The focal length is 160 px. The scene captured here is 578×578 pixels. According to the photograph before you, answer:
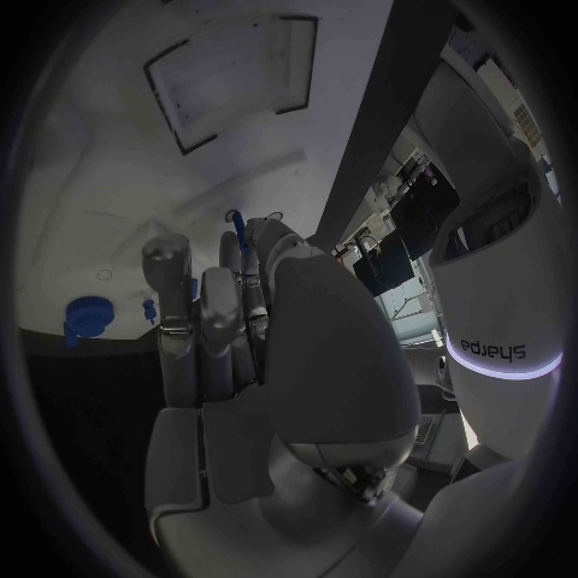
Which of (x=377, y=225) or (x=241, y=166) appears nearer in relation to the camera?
(x=241, y=166)

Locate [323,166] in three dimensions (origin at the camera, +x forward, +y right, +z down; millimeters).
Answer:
(139, 38, -95)

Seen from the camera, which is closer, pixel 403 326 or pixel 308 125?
pixel 308 125

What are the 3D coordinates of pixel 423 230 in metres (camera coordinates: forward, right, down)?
(0.806, 0.908, -0.300)

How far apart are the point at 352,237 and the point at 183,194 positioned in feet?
4.505

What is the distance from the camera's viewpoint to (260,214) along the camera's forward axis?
0.148 m

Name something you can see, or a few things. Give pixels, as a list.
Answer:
- slim blue peg (237, 228)

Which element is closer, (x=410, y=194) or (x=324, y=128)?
(x=324, y=128)

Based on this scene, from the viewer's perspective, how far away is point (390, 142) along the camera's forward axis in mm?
148

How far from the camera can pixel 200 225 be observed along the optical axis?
11.6 centimetres

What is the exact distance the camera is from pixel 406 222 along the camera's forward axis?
930mm

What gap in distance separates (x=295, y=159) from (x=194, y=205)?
0.082m

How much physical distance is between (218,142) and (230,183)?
2.9 centimetres

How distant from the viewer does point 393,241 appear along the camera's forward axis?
1144mm

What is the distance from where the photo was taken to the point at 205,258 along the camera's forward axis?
156 millimetres

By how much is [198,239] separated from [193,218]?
0.077ft

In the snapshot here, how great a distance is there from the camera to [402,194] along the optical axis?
2.971 feet

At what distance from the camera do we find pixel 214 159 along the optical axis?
0.083 m
